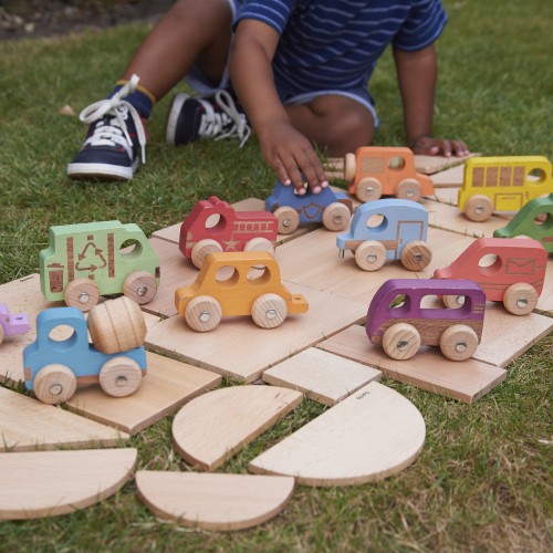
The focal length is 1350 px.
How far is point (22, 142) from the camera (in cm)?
168.7
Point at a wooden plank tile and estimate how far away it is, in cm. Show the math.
Position in the image: (252, 340)
Opposite edges: (148, 348), (365, 313)
Size in pixels = √((365 - 148)² + (348 - 313)²) = 220 px
Actual size ≈ 19.3 cm
Depth = focal length × actual size / size in pixels = 1350 × 19.3 / 220 = 118.4 cm
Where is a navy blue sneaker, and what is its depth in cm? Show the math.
Position in the image: (111, 139)
Opposite edges: (96, 178), (135, 75)
Size in pixels = √((135 - 96)² + (178 - 75)²) = 110 px
Actual size ≈ 12.9 cm
Depth = focal length × actual size / size in pixels = 1350 × 12.9 / 110 = 158.3 cm
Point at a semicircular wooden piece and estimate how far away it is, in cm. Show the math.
Position in the image: (350, 440)
Opposite edges: (250, 471), (420, 418)
Size in pixels = √((420 - 250)² + (471 - 418)²) = 178 px
Actual size ≈ 13.7 cm
Depth = focal length × actual size / size in pixels = 1350 × 13.7 / 178 = 103.9 cm
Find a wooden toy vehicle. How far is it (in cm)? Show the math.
Position in the image: (237, 292)
Opposite edges: (175, 295), (302, 295)
Size in pixels = 302 - 175 = 127 px
Actual size ≈ 11.3 cm
Depth = focal length × actual size / size in pixels = 1350 × 11.3 / 127 = 120.1 cm
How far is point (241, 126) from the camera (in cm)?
175.4
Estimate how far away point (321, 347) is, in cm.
118.0
